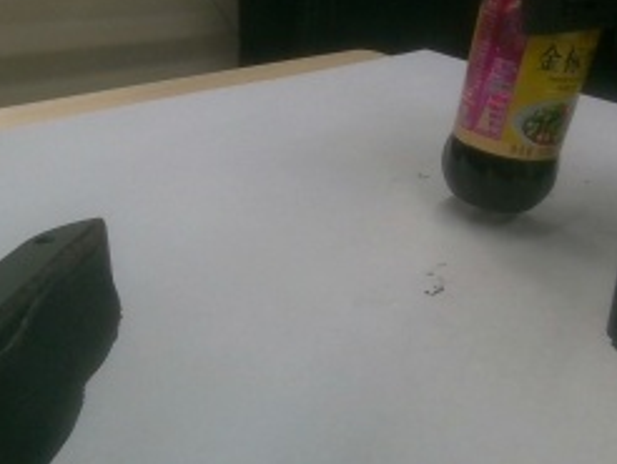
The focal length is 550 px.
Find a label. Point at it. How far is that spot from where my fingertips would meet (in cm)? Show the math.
Where the fingertips would meet: pixel (352, 242), depth ≈ 11.4 cm
Label: pixel (530, 71), depth ≈ 27.0 cm
Ahead = object depth − fingertip depth = 27.0 − 11.4 = 15.6 cm
Right of the fingertips ≈ 10.2 cm
Down from the fingertips ≈ -7.4 cm
Total distance = √(ahead² + right² + down²) = √(15.6² + 10.2² + (-7.4)²) = 20.1 cm
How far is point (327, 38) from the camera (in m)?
1.53
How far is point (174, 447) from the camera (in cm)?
18.0
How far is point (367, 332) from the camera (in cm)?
23.7
